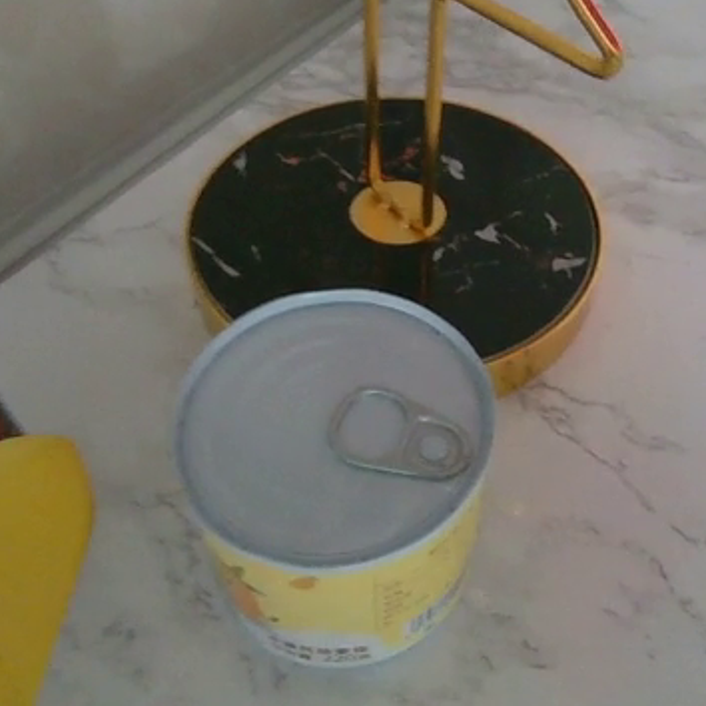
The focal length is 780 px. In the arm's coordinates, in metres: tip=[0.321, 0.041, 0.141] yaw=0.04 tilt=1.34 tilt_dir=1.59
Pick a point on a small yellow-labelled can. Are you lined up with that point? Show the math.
Small yellow-labelled can: pixel (336, 473)
Going straight down, the gripper lands: below the image
Error right in the image ~ -0.026 m
Error up in the image ~ 0.041 m
Image right, in the arm's axes = (cos(yaw), sin(yaw)) = (cos(0.04), sin(0.04)) = (0.999, 0.040)
Image up, in the arm's axes = (-sin(yaw), cos(yaw)) = (-0.040, 0.999)
Move = error right * image right + error up * image up = -0.026 * (0.999, 0.040) + 0.041 * (-0.040, 0.999) = (-0.028, 0.040) m
Goal = tip + move = (0.321, 0.041) + (-0.028, 0.040) = (0.293, 0.081) m
Length of the move = sqrt((-0.028)**2 + 0.040**2) = 0.049 m
Lined up (within 0.02 m)? 0.049 >= 0.02, so no
